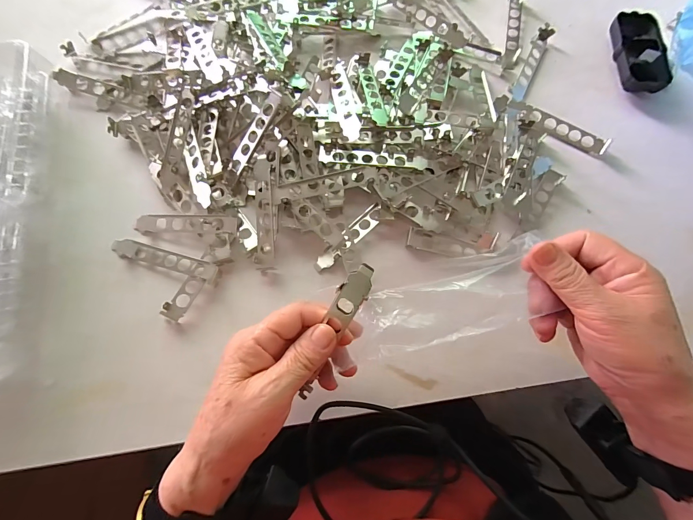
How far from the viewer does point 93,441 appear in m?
0.30

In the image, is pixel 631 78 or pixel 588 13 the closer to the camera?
pixel 631 78

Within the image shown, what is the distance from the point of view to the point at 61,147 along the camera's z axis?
388 mm

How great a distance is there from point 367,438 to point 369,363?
0.07m

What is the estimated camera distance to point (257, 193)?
350mm

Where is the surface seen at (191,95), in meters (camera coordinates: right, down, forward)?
(-0.165, -0.175, 0.360)

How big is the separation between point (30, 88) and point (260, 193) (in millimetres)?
267

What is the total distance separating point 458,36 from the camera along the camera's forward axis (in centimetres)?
42.6

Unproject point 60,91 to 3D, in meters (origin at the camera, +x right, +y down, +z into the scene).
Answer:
(-0.327, -0.193, 0.387)

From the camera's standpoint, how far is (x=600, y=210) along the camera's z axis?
0.37 metres

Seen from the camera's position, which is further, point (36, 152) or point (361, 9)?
point (361, 9)

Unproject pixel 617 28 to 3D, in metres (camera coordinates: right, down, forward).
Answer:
(0.332, -0.284, 0.413)

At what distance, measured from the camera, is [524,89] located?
409 millimetres

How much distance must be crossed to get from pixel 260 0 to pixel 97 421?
0.50m

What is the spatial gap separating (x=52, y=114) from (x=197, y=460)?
16.30 inches

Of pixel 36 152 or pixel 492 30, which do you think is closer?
pixel 36 152

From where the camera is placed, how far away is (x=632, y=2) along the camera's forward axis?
0.46m

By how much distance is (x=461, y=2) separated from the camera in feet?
1.50

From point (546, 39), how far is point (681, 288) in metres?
0.34

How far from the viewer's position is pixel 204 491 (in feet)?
0.72

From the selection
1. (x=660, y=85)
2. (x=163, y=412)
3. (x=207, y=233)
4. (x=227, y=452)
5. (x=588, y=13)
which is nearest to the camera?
(x=227, y=452)

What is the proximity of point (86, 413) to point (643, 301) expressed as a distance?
0.46 m

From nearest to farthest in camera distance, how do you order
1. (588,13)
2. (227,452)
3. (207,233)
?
1. (227,452)
2. (207,233)
3. (588,13)
